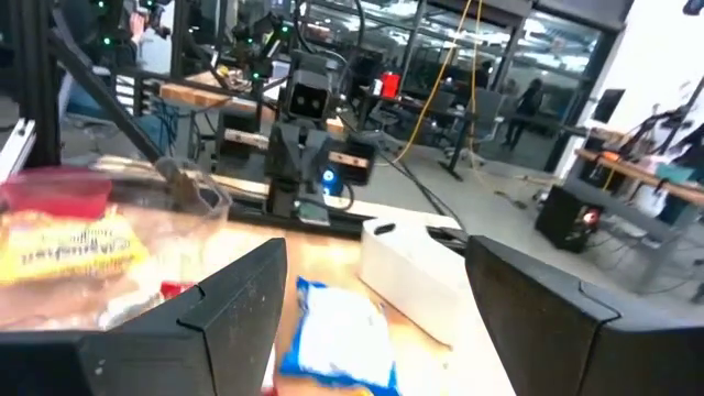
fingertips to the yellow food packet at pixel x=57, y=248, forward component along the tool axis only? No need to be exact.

Approximately 209 millimeters.

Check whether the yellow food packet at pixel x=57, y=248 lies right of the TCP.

Nope.

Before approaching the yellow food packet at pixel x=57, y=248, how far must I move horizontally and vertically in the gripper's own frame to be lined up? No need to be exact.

Left: 296 millimeters, down: 114 millimeters.

